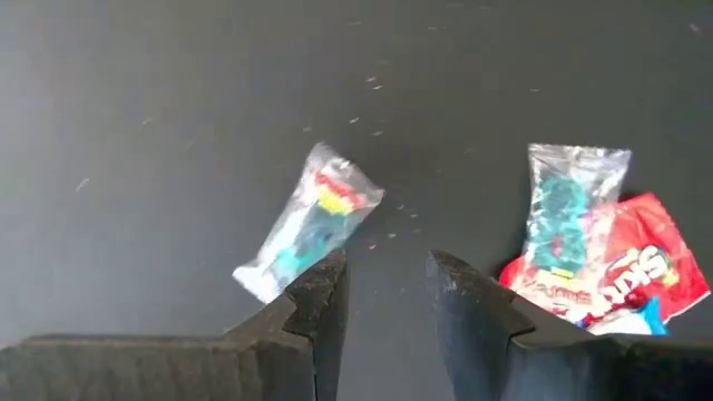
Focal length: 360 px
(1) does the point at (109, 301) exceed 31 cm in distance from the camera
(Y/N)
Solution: N
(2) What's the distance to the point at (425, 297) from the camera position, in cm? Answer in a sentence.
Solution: In camera coordinates, the point at (425, 297) has a depth of 17.8 cm.
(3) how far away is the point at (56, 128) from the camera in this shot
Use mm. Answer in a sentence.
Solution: Along the camera's viewing axis, the point at (56, 128) is 169 mm out.
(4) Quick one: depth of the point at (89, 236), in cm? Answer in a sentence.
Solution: The range from the camera to the point at (89, 236) is 17.7 cm.
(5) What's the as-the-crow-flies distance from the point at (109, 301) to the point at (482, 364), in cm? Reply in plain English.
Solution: Straight-line distance, the point at (109, 301) to the point at (482, 364): 18.8 cm.
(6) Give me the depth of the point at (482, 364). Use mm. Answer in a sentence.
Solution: Seen from the camera, the point at (482, 364) lies at a depth of 70 mm.
